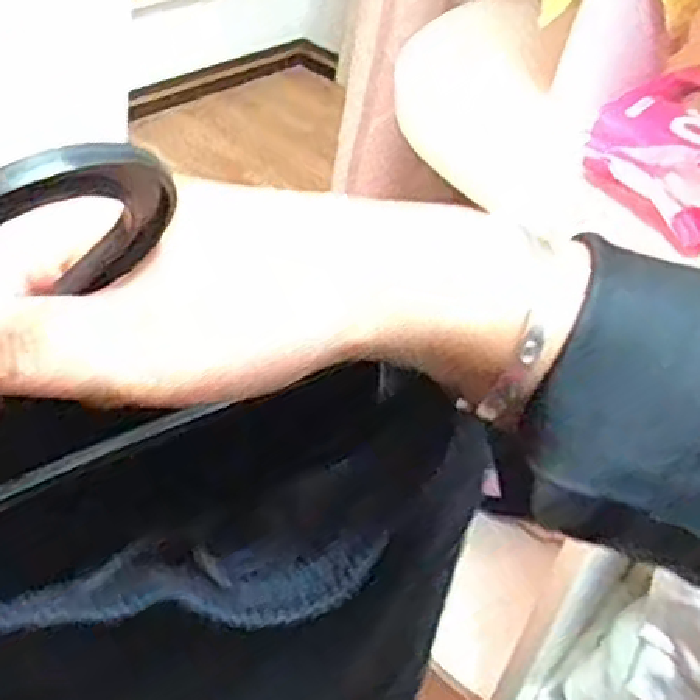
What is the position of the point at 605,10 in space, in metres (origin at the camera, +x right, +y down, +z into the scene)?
(0.171, -0.229, 0.639)

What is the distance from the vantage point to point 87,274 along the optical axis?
22.2cm

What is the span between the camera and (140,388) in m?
0.227

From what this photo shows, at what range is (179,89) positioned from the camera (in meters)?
2.393

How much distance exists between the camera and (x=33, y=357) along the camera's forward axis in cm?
21.8

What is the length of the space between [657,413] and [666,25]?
47.9cm

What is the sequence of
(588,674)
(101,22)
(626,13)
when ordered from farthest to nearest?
(101,22), (588,674), (626,13)

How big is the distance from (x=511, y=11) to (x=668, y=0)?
125 millimetres

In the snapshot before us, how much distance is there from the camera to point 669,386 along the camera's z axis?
0.254 metres

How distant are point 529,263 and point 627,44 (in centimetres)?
46.1

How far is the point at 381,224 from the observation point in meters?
0.259

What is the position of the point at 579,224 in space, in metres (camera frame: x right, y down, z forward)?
(0.158, -0.088, 0.670)

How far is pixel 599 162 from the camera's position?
0.622m

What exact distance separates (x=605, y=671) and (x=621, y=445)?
24.69 inches

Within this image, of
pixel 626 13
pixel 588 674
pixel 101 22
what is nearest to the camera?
pixel 626 13

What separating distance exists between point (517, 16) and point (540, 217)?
0.514ft

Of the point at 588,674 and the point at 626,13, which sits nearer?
the point at 626,13

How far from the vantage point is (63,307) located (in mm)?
222

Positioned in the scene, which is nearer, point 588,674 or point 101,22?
point 588,674

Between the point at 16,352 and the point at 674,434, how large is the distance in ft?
0.547

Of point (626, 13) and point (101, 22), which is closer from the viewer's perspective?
point (626, 13)

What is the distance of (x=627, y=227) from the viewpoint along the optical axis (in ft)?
2.066

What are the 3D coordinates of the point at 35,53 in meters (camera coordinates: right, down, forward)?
(-0.644, -0.607, 1.867)
